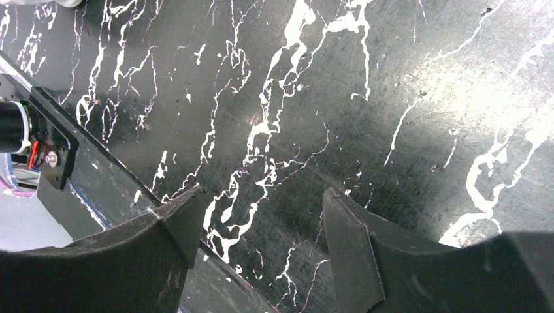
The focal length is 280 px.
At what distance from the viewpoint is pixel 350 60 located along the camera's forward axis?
0.17 meters

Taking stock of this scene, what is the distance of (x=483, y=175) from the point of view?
0.14 meters

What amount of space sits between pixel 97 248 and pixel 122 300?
0.01 metres

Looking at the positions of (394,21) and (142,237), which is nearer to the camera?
(142,237)

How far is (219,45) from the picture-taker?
0.21 metres

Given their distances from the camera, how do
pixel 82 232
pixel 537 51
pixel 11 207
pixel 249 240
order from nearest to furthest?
pixel 537 51 < pixel 249 240 < pixel 82 232 < pixel 11 207

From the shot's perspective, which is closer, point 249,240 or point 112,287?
point 112,287

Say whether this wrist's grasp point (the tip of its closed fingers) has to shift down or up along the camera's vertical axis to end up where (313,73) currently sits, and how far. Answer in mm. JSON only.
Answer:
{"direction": "up", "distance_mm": 72}

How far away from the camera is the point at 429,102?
14.9 centimetres

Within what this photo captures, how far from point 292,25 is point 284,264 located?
0.528ft

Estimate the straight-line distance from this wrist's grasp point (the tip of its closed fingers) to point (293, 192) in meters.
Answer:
0.04

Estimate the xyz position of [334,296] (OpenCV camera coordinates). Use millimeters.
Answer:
(37, 88, 181)

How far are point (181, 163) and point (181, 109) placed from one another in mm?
45

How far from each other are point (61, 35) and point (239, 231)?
306 mm

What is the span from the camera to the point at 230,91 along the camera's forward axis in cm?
20.9

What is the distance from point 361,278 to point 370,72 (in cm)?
11.9

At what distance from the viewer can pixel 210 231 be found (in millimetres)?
228

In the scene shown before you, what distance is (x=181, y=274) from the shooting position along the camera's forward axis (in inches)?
4.38

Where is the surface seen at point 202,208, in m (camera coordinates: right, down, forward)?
(-0.038, 0.026, 0.146)

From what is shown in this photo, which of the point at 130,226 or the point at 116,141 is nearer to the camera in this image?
the point at 130,226

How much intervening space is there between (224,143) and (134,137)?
0.352 ft

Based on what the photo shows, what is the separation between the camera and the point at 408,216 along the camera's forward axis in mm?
157

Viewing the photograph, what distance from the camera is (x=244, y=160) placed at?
20.8cm

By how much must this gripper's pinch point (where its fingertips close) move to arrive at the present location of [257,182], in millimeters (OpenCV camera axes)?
(-6, -1, 54)

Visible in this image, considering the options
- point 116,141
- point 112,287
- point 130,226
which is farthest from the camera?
point 116,141

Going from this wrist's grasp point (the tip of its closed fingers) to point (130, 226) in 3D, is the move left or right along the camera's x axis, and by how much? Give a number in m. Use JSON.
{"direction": "left", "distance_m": 0.039}

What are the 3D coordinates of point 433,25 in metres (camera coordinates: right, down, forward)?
(0.081, -0.070, 0.146)
